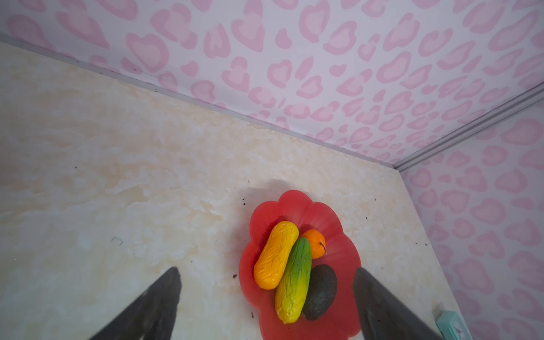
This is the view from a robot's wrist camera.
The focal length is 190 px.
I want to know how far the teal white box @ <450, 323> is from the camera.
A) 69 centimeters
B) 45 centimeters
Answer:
B
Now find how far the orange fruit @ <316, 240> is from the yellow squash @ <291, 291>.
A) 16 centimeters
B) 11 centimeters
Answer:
B
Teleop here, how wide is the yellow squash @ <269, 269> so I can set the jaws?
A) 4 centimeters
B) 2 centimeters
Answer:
A
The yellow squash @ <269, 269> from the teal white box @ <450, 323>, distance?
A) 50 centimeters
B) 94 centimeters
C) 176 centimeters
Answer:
A
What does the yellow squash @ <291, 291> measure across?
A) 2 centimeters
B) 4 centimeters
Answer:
B
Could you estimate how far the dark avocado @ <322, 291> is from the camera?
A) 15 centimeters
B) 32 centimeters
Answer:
B
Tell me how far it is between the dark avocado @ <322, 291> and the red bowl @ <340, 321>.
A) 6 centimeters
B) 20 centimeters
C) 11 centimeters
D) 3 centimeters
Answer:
A
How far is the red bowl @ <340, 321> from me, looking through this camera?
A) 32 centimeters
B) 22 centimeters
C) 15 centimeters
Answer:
A
